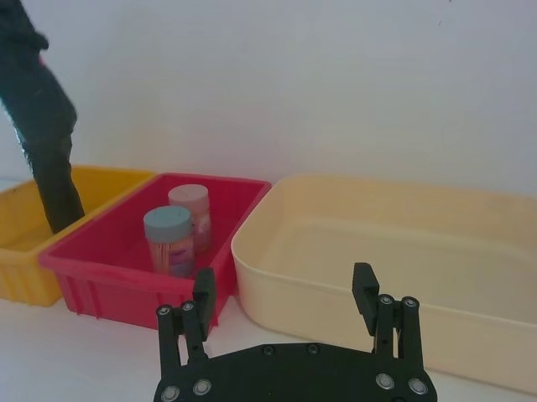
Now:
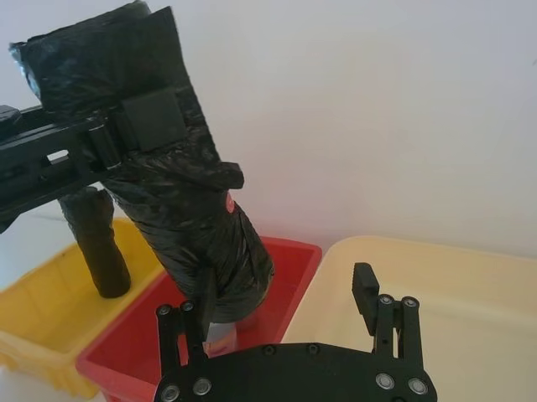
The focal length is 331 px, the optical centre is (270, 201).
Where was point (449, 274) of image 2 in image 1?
[379, 202]
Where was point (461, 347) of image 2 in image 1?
[388, 257]
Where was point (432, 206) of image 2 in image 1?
[365, 144]
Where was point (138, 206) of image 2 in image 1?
moved
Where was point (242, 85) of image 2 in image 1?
[200, 33]
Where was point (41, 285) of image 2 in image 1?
out of view
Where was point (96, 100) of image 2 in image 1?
moved
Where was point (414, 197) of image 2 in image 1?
[350, 137]
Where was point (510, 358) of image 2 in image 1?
[425, 261]
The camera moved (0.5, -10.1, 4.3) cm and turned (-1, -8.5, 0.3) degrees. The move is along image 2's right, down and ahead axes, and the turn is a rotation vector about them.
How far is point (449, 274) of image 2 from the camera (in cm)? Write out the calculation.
Same point in image 1: (379, 202)
Lens distortion: small
Without the rotation = (379, 202) rotated by (1, 8.5, -0.3) degrees = (437, 195)
Parallax in y = 195 - 274 = -79 px
Pixels from centre = 195 - 201 = -6 px
Depth = (focal length × move down - pixels from centre × move ahead) / parallax = (331 × (-10.1) - (-6) × 4.3) / (-79) = (-3343.1 - (-25.8)) / (-79) = -3317.3 / (-79) = 42.0 cm
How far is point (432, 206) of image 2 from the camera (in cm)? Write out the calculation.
Same point in image 1: (365, 144)
Lens distortion: small
Without the rotation = (365, 144) rotated by (1, 8.5, -0.3) degrees = (421, 134)
Parallax in y = 134 - 206 = -72 px
Pixels from centre = 134 - 201 = -67 px
Depth = (focal length × move down - pixels from centre × move ahead) / parallax = (331 × (-10.1) - (-67) × 4.3) / (-72) = (-3343.1 - (-288.1)) / (-72) = -3055 / (-72) = 42.4 cm
